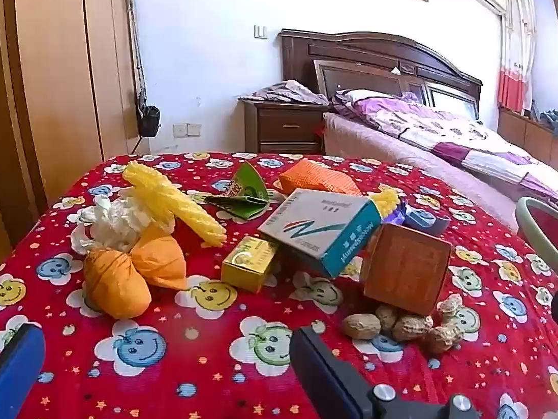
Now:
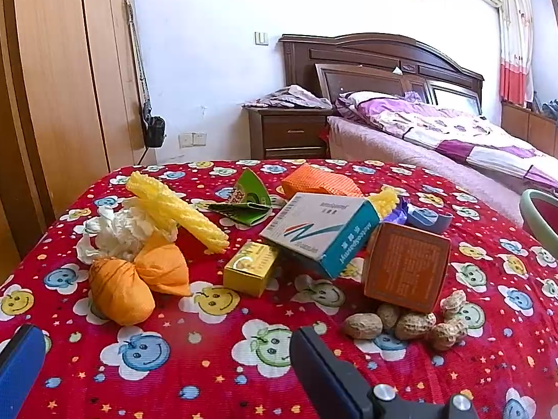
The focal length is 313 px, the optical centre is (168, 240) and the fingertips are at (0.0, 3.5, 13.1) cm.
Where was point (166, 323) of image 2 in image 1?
[163, 318]
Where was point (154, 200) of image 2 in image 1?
[152, 191]
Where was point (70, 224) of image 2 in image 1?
[64, 212]
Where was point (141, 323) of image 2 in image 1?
[137, 317]
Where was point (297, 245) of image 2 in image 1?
[297, 242]
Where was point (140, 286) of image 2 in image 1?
[136, 279]
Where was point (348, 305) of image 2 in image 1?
[347, 305]
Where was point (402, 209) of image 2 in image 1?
[400, 209]
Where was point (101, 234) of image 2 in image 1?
[97, 224]
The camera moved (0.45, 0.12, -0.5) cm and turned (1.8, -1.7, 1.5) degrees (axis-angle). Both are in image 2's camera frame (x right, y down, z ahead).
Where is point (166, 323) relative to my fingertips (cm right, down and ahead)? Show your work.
Match in image 1: (163, 318)
Lens distortion: small
Corrected for the turn = (163, 318) rotated by (-1.8, 1.7, -1.5) degrees = (174, 329)
Shift in x = 174 − 166 = 8 px, too small to triangulate
Depth ≈ 18.5 cm
Right of the camera ≈ -0.1 cm
Down from the camera ≈ 5.1 cm
From the fingertips = (right, down, depth) − fingertips = (-0.1, 5.1, 18.5) − (0.0, 3.5, 13.1) = (-0.1, 1.6, 5.4) cm
If I closed now, would that point be between the fingertips? no
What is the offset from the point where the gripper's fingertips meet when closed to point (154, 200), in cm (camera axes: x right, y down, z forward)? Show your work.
Match in image 1: (152, 191)
Lens distortion: small
Corrected for the turn = (152, 191) rotated by (-1.8, 1.7, -1.5) degrees = (160, 201)
Shift in x = 160 − 154 = 6 px, too small to triangulate
Depth ≈ 22.6 cm
Right of the camera = (x − centre x) × depth ÷ focal length = (154 − 168) × 22.6 ÷ 313 = -1.0 cm
Down from the camera = (y − centre y) × depth ÷ focal length = (200 − 240) × 22.6 ÷ 313 = -2.9 cm
From the fingertips = (right, down, depth) − fingertips = (-1.0, -2.9, 22.6) − (0.0, 3.5, 13.1) = (-1.0, -6.4, 9.5) cm
If I closed now, would that point be between the fingertips? no
